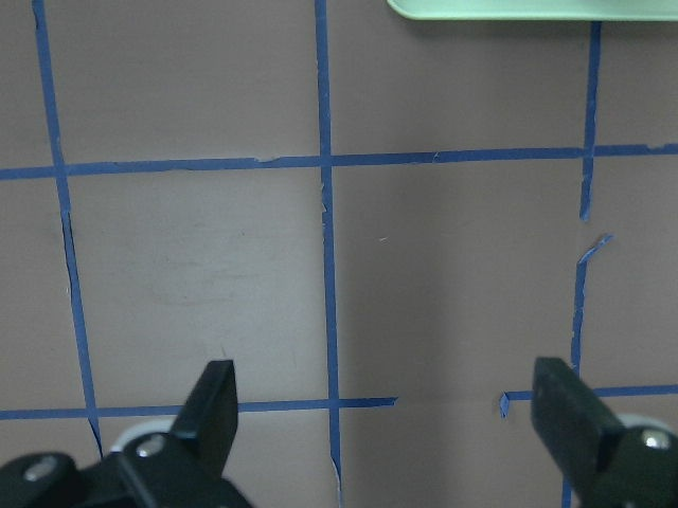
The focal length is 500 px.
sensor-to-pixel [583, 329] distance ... 47.9 cm
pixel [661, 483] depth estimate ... 8.6 cm
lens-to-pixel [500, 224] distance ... 45.7 cm
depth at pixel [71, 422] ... 48.5 cm
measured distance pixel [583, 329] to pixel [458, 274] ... 13.6 cm
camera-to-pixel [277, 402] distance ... 48.6 cm
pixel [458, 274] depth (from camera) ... 46.5 cm
